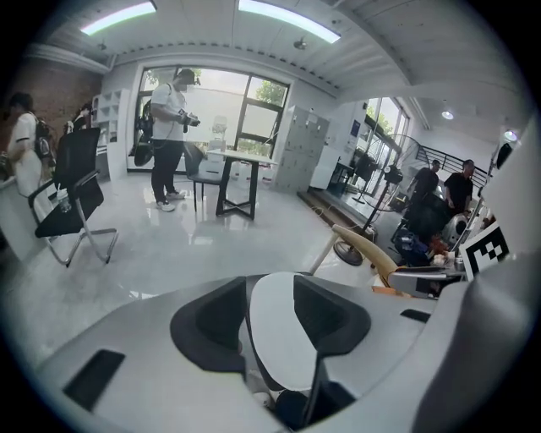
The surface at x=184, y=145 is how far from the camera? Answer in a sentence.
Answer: That's 133 cm.
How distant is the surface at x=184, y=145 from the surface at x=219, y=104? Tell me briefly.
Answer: Approximately 247 cm.
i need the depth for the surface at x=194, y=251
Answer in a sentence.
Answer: It's 115 cm away.
